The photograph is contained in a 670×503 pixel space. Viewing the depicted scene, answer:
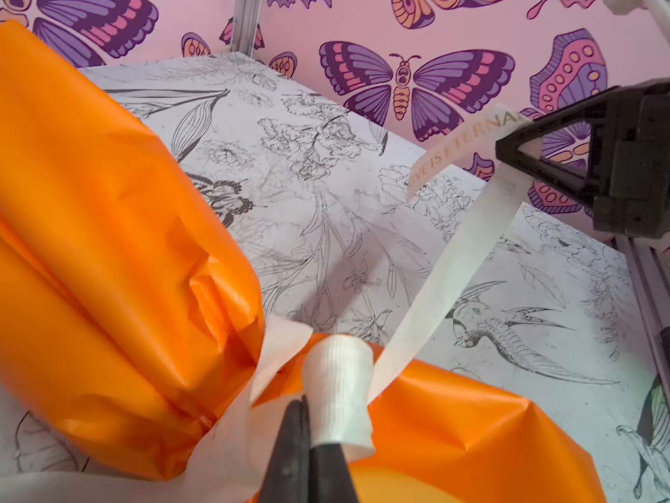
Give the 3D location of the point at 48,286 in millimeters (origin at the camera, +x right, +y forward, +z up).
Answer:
(-124, 149, -14)

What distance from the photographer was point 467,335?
1.053 feet

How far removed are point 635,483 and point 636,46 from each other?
0.476m

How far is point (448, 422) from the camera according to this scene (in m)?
0.170

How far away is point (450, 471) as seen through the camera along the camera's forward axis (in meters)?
0.166

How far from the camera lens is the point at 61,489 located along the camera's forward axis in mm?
158

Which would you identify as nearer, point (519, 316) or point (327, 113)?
point (519, 316)

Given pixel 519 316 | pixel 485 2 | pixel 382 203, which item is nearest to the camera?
pixel 519 316

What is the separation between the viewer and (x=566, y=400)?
1.003ft

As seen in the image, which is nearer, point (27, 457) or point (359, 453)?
point (359, 453)

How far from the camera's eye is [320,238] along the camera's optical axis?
348mm

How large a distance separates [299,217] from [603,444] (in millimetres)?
287

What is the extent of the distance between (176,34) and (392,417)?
0.654m

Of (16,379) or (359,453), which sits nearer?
(359,453)

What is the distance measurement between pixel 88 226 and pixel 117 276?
2.7 cm

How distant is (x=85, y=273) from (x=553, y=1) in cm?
61.8

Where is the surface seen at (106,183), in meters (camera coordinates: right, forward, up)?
(-0.119, 0.177, 0.033)

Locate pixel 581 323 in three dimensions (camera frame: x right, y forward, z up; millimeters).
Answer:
(240, 386, -63)

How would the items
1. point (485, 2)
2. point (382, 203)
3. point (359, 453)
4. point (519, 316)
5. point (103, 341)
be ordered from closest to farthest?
point (359, 453) < point (103, 341) < point (519, 316) < point (382, 203) < point (485, 2)

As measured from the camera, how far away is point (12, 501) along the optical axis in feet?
0.493

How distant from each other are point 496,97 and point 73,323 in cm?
61.0

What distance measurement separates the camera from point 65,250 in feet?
0.477

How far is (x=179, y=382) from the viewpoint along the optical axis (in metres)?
0.151
